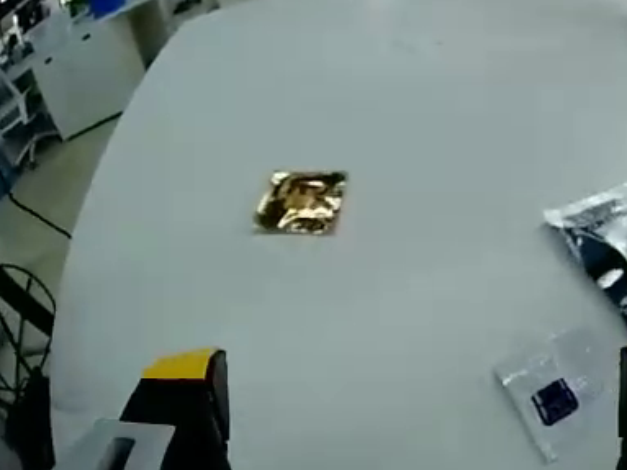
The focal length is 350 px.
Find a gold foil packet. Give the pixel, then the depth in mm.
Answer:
(302, 202), 264 mm

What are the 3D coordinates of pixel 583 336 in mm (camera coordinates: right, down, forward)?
(151, 65, 151)

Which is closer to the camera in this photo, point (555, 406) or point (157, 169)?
point (555, 406)

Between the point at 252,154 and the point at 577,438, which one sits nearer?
the point at 577,438

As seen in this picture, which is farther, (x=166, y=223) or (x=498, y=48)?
(x=498, y=48)

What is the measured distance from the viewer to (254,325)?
210mm

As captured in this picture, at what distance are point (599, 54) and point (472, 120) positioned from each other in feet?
1.17

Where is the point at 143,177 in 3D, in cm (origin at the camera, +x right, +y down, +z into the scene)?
(-18.5, -5.4, 33.4)

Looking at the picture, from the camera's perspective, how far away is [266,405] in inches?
6.98

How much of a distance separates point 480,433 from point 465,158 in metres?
0.21

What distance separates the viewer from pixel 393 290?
0.20 m

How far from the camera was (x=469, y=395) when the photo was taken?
0.507 feet

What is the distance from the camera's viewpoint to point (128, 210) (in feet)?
1.00

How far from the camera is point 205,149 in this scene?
0.34 m

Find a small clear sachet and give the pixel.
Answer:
(557, 392)

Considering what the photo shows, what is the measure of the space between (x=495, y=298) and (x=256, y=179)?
0.684 feet

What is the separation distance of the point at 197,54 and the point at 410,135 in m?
0.46

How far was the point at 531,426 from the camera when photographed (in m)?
0.13

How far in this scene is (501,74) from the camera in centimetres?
33.8
